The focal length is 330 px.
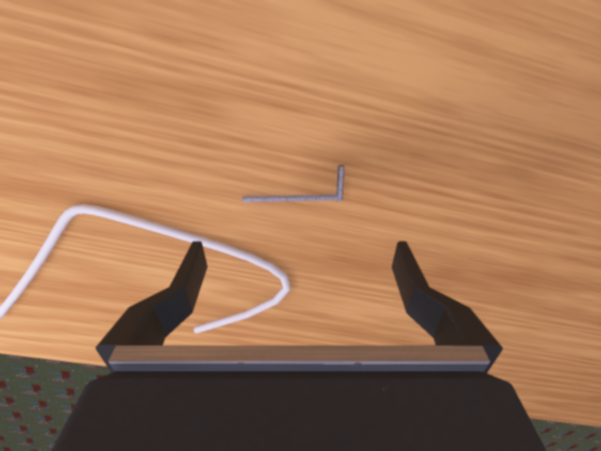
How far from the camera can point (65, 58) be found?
14.8 centimetres

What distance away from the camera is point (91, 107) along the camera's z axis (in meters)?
0.16

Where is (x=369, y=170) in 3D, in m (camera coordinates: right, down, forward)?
(0.039, -0.031, 0.181)

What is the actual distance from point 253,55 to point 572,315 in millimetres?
295

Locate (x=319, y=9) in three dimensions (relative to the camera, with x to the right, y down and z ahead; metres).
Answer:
(0.008, -0.092, 0.139)

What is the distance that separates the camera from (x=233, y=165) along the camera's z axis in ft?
0.59

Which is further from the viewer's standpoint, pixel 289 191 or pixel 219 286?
pixel 219 286

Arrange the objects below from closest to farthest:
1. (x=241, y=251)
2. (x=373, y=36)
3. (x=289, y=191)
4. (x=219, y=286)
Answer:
1. (x=373, y=36)
2. (x=289, y=191)
3. (x=241, y=251)
4. (x=219, y=286)

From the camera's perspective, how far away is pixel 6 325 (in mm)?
252

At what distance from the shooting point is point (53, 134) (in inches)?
6.62

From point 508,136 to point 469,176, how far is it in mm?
27

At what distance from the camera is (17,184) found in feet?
0.60

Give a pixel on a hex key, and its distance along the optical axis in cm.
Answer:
(306,196), 18.7 cm

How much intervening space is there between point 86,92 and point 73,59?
1.4cm

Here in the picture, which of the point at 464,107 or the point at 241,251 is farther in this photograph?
the point at 241,251

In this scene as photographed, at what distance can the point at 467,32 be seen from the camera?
144mm

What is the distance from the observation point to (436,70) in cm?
15.3

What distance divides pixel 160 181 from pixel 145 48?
67 millimetres
